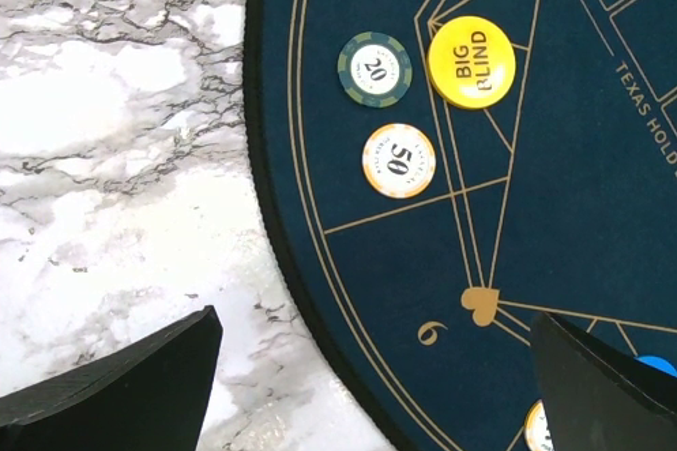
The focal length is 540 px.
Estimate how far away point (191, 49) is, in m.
0.270
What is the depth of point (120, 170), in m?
0.264
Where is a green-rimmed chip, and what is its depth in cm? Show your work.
Pixel: (373, 66)
Edges: (348, 42), (402, 96)
Size in pixels = √((402 - 348)² + (96 - 42)²) = 76 px
Real size ≈ 4.0 cm
Distance from the camera = focal length × real size / size in pixels = 540 × 4.0 / 76 = 28.4 cm
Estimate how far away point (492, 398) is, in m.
0.306
